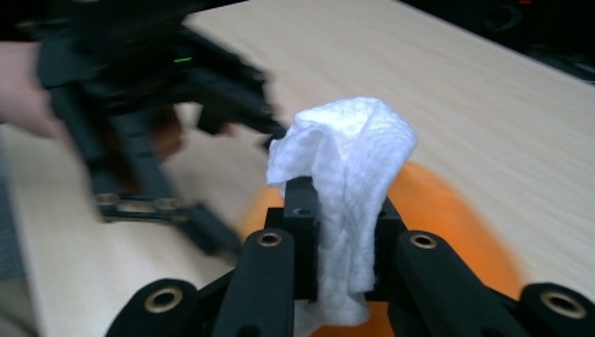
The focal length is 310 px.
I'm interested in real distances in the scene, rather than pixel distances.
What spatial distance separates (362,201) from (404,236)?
0.014 m

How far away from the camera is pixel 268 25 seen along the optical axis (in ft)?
1.488

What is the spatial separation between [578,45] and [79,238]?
189.2 centimetres

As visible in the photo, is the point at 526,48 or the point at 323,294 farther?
the point at 526,48

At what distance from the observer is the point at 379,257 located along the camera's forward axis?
0.254ft

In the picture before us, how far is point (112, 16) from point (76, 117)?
4.7 centimetres

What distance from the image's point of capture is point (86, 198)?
0.785ft

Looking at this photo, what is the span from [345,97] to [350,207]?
0.280 metres

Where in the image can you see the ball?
(434, 218)

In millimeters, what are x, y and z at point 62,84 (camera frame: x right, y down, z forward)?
(-103, -37, 133)

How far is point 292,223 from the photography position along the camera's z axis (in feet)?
0.241

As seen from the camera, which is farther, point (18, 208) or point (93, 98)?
point (18, 208)

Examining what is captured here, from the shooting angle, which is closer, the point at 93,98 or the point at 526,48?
the point at 93,98

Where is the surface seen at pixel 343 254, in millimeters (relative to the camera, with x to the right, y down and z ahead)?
(12, 23, 81)

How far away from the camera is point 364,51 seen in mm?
416

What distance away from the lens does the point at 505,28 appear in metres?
1.383

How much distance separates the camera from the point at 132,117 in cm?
13.9

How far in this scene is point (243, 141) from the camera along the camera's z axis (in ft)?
0.951

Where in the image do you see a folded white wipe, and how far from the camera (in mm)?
(348, 190), 83 mm
